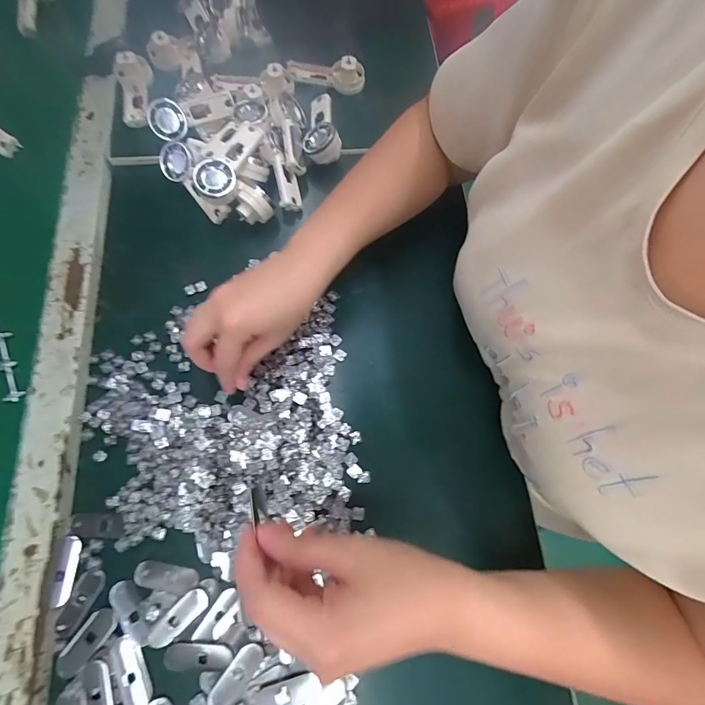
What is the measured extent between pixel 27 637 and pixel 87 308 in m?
0.274

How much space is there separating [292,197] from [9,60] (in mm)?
409

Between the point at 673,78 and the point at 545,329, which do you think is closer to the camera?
the point at 673,78

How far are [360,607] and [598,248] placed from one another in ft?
0.723

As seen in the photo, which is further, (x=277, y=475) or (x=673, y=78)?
(x=277, y=475)

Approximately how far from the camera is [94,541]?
31.3cm

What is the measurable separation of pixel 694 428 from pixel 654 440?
0.061 ft

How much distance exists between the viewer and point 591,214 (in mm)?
197

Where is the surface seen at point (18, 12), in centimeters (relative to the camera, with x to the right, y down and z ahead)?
(-40.3, -41.1, 44.6)

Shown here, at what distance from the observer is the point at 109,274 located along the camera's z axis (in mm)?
380

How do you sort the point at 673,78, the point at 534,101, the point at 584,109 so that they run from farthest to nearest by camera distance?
the point at 534,101 > the point at 584,109 > the point at 673,78

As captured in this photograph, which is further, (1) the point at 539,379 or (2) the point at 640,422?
(1) the point at 539,379

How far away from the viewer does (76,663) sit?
0.288 m

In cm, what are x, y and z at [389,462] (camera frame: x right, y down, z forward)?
(3.4, 10.1, 34.4)

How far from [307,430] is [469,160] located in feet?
0.910

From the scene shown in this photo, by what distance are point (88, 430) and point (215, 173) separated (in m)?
0.267

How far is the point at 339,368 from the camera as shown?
1.193 feet

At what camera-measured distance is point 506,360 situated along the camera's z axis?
10.64 inches

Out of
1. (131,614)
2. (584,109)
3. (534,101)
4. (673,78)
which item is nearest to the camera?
(673,78)

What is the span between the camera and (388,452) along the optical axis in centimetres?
34.7

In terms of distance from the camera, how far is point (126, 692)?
0.930 ft

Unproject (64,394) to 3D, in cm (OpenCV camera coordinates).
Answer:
(-26.6, 3.9, 34.6)

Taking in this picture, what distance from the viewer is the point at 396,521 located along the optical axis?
0.330m
